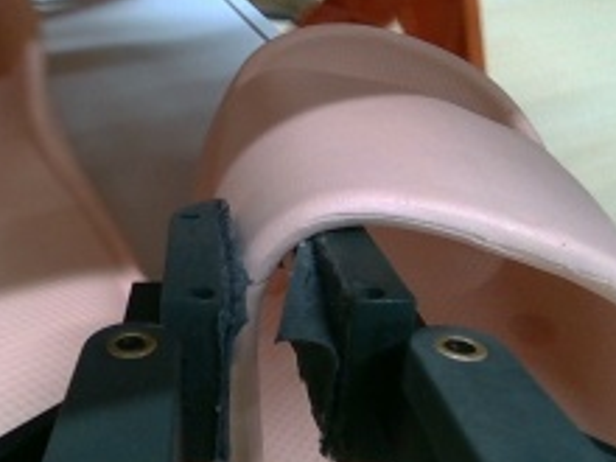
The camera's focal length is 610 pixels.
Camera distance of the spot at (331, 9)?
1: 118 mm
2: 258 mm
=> 2
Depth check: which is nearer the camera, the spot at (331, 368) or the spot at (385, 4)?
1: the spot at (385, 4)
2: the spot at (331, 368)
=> 2
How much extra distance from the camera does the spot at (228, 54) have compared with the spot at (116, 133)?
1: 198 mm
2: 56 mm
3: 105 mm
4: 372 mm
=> 2
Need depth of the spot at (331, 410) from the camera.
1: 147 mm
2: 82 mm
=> 2
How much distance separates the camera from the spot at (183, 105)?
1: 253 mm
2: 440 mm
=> 1
